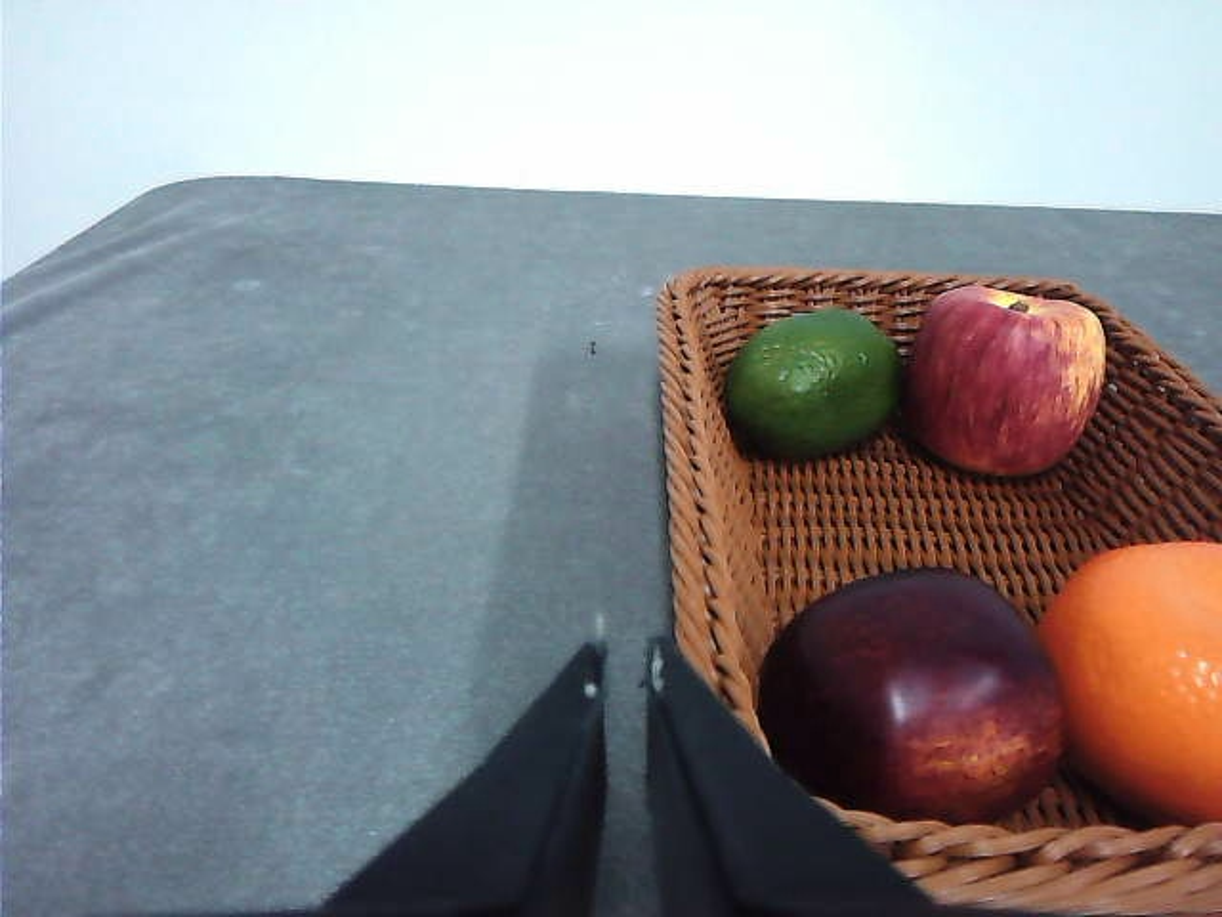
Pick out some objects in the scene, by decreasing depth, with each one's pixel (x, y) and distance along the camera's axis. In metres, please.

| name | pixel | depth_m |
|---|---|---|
| red apple | [999, 383] | 0.319 |
| brown wicker basket | [753, 543] | 0.305 |
| orange fruit | [1133, 639] | 0.207 |
| red apple | [913, 694] | 0.188 |

